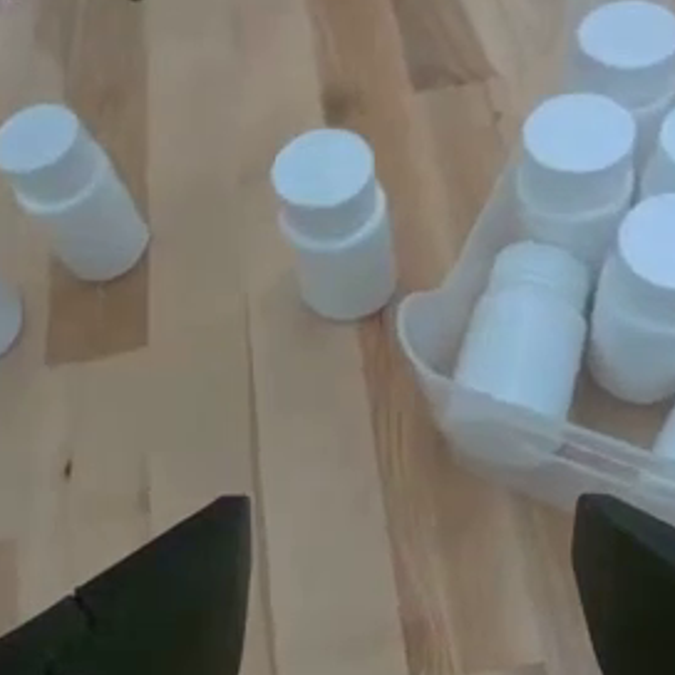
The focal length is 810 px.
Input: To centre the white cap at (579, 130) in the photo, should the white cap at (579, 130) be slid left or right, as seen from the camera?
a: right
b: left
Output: b
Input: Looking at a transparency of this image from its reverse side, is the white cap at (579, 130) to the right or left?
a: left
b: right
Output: a
